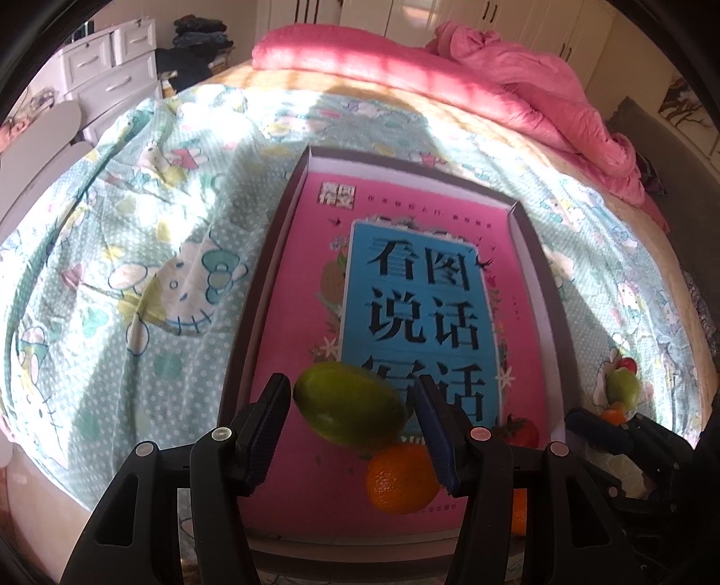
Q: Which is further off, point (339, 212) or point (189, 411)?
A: Point (339, 212).
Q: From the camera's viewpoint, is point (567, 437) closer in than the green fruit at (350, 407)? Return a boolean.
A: False
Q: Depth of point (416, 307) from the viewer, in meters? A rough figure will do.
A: 0.19 metres.
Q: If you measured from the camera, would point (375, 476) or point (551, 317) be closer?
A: Point (375, 476).
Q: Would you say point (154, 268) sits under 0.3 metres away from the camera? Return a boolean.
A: True
